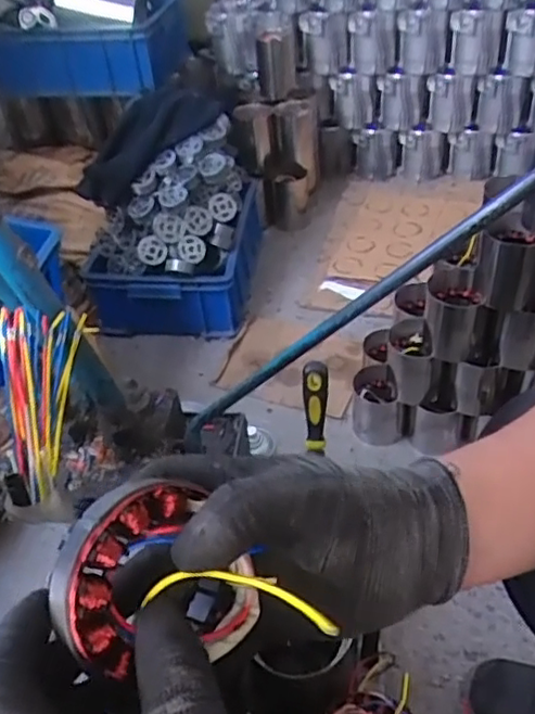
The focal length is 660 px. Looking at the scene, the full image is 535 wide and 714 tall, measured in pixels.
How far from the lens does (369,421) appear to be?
108.4 cm

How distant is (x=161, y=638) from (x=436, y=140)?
5.546 feet

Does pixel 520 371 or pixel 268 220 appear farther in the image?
pixel 268 220

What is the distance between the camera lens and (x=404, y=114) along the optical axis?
5.676 feet

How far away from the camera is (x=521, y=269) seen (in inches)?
32.20

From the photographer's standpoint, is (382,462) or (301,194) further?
(301,194)

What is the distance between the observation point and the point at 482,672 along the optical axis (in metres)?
0.766

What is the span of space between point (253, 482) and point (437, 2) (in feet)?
5.063

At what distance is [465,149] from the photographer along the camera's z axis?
1.716m

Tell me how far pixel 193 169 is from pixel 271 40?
1.863 ft

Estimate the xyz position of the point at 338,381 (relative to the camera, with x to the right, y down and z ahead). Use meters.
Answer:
(0.130, 0.045, 1.213)

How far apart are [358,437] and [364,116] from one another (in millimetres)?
1006

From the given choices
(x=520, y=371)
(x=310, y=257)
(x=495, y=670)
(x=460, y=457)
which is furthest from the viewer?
(x=310, y=257)

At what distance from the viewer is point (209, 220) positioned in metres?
1.244

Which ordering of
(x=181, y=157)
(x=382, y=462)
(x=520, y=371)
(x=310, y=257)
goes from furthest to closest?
1. (x=310, y=257)
2. (x=181, y=157)
3. (x=382, y=462)
4. (x=520, y=371)

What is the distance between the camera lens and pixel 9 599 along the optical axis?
453 millimetres

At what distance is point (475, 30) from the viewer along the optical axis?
5.203 ft

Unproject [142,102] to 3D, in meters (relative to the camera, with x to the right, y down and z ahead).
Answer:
(-0.235, -0.482, 1.272)

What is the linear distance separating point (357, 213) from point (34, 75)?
809 mm

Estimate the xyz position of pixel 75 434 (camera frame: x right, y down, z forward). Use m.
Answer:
(-0.186, 0.076, 0.652)

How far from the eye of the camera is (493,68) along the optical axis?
1588 millimetres

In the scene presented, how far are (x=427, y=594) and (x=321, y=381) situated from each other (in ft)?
1.568

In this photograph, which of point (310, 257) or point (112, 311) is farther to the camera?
point (310, 257)
